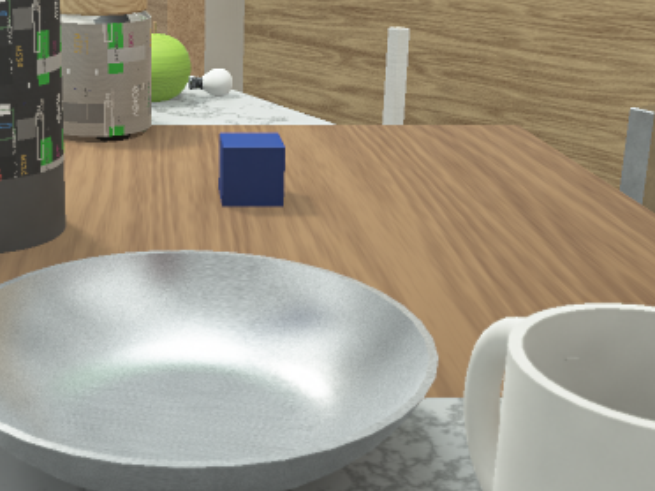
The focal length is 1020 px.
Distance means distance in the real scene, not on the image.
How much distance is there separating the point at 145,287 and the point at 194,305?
22 millimetres

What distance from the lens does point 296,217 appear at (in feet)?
1.97

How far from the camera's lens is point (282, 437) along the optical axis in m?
0.36

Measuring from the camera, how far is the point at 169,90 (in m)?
0.88

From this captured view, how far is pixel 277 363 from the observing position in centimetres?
40.1

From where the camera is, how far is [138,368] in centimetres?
39.6

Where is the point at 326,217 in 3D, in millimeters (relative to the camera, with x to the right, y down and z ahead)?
(-1, -16, 603)

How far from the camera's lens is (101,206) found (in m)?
0.60

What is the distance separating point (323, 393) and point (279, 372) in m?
0.02

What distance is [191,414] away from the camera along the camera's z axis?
0.37 m

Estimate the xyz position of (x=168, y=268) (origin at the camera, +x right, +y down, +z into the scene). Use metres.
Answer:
(-0.066, 0.010, 0.424)

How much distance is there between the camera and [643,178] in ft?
9.35

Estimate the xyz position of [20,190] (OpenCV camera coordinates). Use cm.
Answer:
(-15.9, -2.8, 51.3)

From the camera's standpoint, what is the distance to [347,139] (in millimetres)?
788
